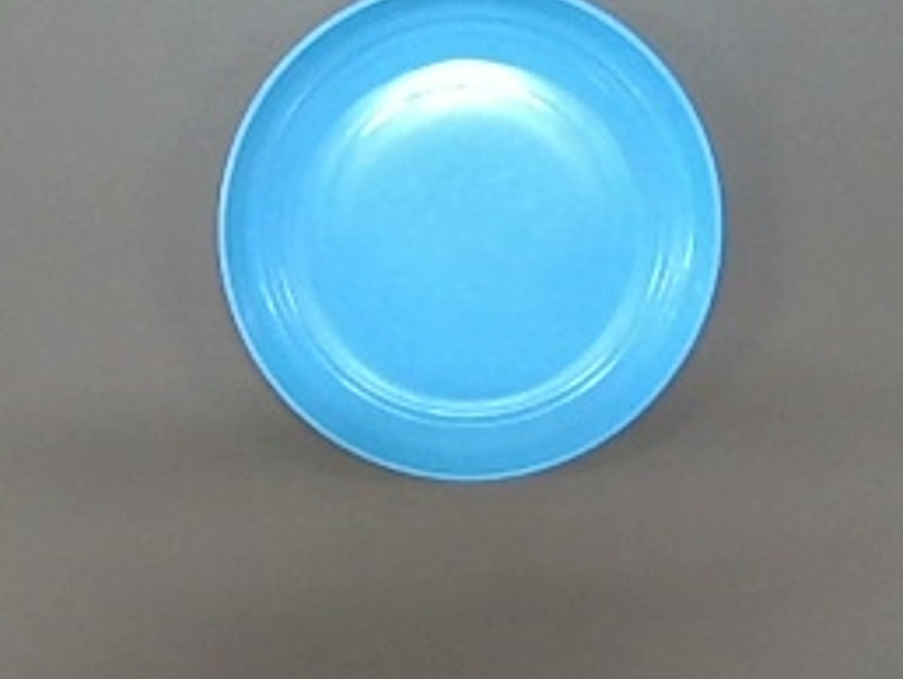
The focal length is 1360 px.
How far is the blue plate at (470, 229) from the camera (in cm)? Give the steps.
Physical span ~ 19.7 cm
Edge pixels: (218, 229), (722, 229)
Apparent span = 722 - 218 = 504 px
Depth = focal length * physical span / apparent span = 1360 * 19.7 / 504 = 53.2 cm
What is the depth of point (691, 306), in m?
0.537
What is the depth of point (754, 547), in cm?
58.5
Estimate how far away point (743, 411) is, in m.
0.571
